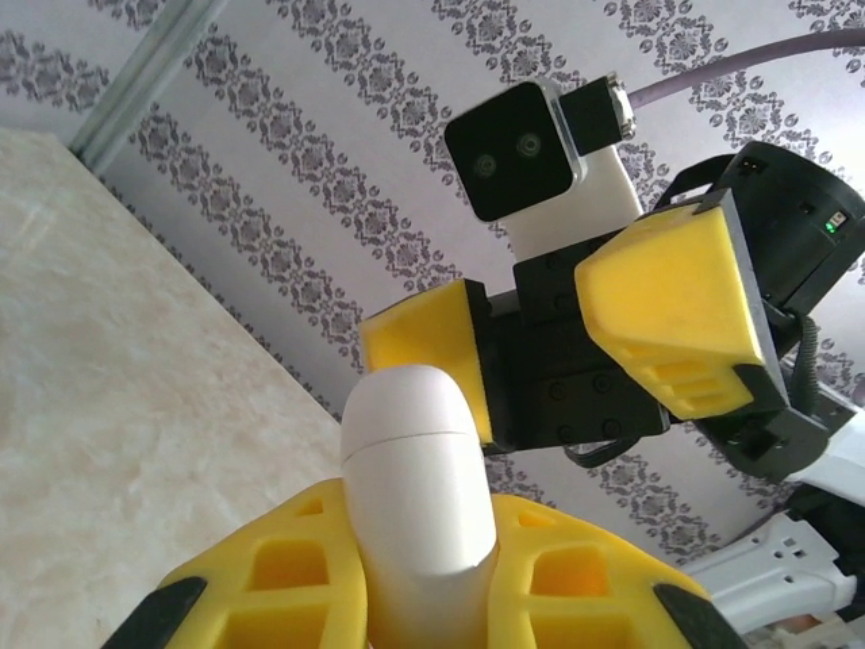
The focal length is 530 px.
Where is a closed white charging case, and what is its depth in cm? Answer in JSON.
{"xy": [412, 487], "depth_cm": 6.8}
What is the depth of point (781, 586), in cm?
39.7
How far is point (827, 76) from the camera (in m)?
0.589
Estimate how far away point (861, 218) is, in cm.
21.4
